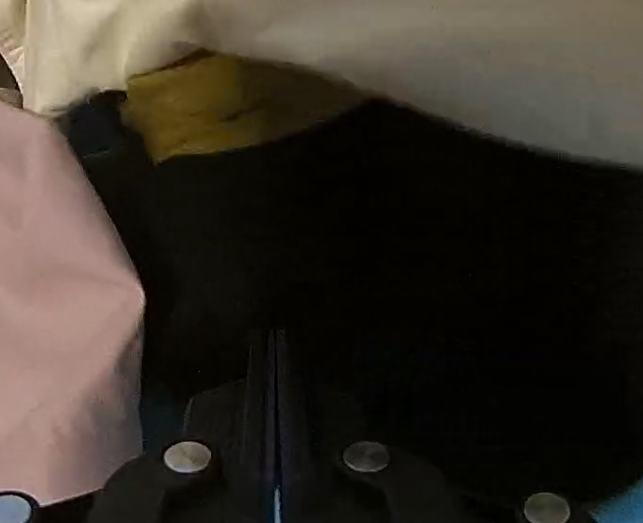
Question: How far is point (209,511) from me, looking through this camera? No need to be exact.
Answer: 0.07 m

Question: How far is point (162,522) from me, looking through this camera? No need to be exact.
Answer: 0.07 m

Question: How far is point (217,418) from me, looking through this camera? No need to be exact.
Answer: 0.09 m

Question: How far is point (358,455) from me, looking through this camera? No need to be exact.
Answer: 0.08 m

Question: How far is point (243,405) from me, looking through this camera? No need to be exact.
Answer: 0.10 m

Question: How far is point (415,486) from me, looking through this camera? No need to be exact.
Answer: 0.07 m

